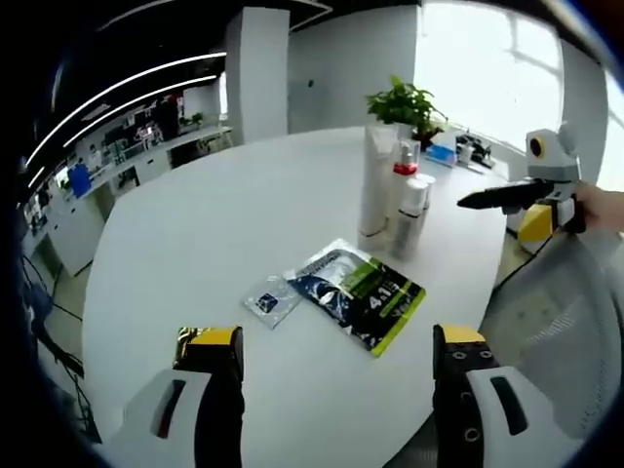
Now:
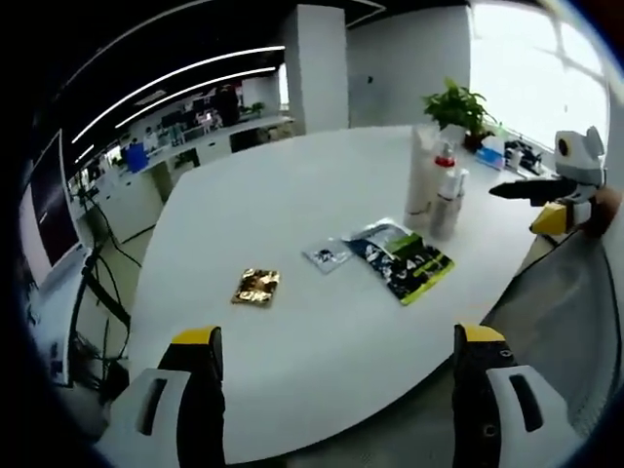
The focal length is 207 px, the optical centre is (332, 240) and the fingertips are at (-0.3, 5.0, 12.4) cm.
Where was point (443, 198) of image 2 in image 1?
[405, 214]
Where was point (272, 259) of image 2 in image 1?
[208, 313]
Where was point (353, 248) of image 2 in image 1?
[300, 288]
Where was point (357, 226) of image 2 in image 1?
[303, 258]
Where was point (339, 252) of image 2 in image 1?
[284, 296]
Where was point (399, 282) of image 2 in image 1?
[363, 328]
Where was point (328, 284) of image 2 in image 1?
[276, 341]
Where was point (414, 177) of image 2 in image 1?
[369, 191]
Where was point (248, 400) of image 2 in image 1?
out of view
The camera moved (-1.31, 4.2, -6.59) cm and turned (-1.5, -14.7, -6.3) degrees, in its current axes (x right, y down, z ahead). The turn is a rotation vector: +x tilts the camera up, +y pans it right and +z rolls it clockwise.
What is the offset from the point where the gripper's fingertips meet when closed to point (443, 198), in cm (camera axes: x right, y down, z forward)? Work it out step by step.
Same point in image 1: (405, 214)
Lens distortion: too large to triangulate
Depth by eye: about 28.8 cm
Right of the camera: about 17.4 cm
Down from the camera: about -6.6 cm
From the fingertips = (right, down, depth) - fingertips = (17.4, -6.6, 28.8) - (-0.3, 5.0, 12.4) = (17.7, -11.6, 16.4) cm
Between the fingers? no
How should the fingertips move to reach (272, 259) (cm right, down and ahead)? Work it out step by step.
Same point in image 1: (208, 313)
Lens distortion: too large to triangulate
Depth by eye: about 32.5 cm
Right of the camera: about -9.7 cm
Down from the camera: about 3.1 cm
From the fingertips = (right, down, depth) - fingertips = (-9.7, 3.1, 32.5) - (-0.3, 5.0, 12.4) = (-9.4, -1.9, 20.1) cm
Between the fingers? no
